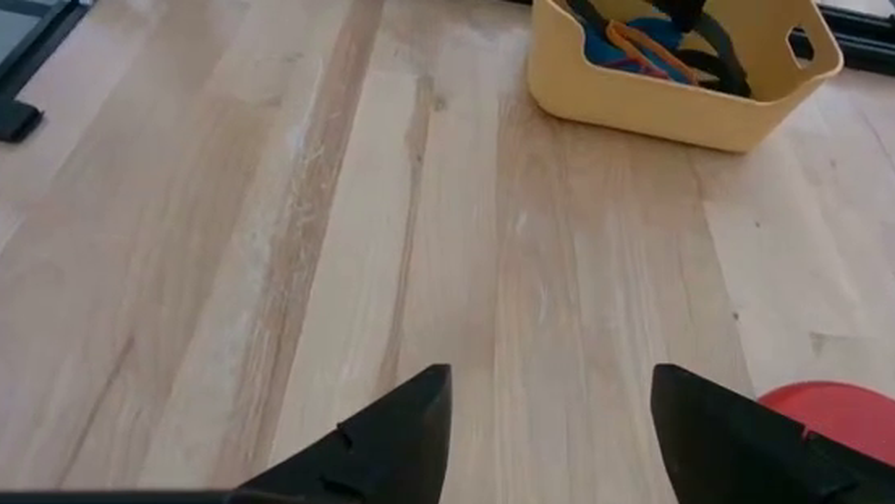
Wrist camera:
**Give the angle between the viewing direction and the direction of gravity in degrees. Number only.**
38

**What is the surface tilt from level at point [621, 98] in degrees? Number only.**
87

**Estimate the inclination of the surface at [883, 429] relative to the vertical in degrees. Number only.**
89

